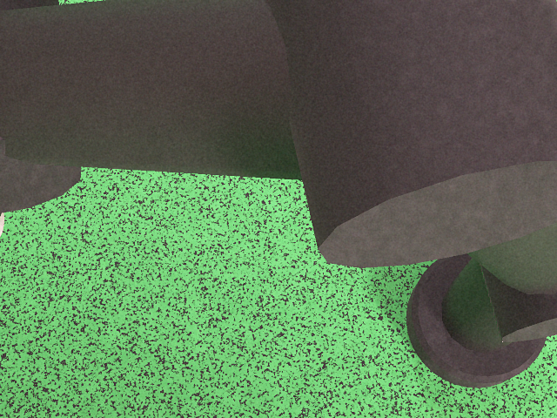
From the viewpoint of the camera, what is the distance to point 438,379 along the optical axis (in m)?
0.63

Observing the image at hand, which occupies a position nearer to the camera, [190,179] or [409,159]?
[409,159]

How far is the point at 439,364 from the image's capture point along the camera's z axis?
0.60m

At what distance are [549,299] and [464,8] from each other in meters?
0.26

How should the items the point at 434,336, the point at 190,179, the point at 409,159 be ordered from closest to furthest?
the point at 409,159, the point at 434,336, the point at 190,179

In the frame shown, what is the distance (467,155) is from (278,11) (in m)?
0.07

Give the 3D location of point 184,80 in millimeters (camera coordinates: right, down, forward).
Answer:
(-26, -35, 240)

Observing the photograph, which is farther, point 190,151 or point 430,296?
point 430,296

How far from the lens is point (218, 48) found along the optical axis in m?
0.23

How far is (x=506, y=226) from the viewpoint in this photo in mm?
230

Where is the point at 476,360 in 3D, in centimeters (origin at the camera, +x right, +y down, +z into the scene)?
(13.5, 10.3, 60.0)

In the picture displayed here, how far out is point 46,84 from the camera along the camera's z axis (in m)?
0.27

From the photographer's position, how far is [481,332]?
0.55 meters

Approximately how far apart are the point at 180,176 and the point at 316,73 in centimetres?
48.0

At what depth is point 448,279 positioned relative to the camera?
2.027ft

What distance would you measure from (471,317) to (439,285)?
0.250 feet

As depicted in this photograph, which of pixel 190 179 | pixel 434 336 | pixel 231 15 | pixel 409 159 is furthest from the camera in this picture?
pixel 190 179

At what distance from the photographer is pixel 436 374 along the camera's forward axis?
62.5 centimetres

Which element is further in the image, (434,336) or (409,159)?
(434,336)

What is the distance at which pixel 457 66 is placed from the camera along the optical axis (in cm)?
19.0

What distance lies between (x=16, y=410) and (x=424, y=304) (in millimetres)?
296

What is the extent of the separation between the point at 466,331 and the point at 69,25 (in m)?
0.38

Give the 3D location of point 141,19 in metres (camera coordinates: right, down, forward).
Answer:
(-0.040, -0.055, 0.256)
